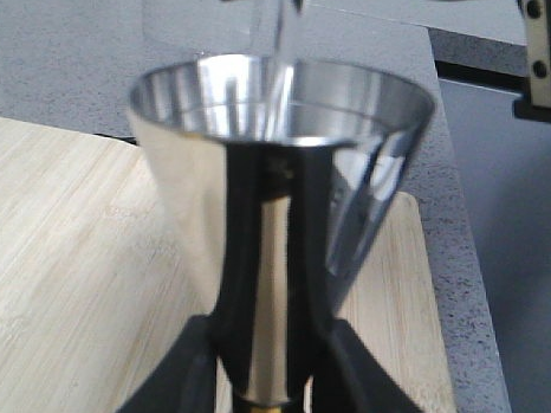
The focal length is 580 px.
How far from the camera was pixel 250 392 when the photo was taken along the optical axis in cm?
10.5

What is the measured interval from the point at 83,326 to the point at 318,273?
158mm

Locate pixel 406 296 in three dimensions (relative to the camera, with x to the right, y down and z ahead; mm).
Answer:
(59, 40, 263)

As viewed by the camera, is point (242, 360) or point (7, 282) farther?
point (7, 282)

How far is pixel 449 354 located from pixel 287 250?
20.5 centimetres

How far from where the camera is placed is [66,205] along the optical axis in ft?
0.925

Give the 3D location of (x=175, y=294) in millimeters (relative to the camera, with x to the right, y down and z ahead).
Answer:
(-42, 36, 243)

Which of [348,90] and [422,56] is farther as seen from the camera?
[422,56]

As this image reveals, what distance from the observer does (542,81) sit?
0.146m

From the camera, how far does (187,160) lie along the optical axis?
7.7 centimetres

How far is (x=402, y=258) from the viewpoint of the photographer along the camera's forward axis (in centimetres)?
28.6

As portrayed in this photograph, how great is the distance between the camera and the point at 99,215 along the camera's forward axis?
0.279m

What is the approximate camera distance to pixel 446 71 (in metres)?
0.760

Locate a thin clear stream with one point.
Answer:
(278, 44)

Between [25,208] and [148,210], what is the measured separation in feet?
0.185

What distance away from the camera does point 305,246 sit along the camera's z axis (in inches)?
3.32

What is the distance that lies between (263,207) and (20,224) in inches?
8.63

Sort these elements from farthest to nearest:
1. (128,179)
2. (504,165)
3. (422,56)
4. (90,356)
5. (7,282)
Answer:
1. (504,165)
2. (422,56)
3. (128,179)
4. (7,282)
5. (90,356)
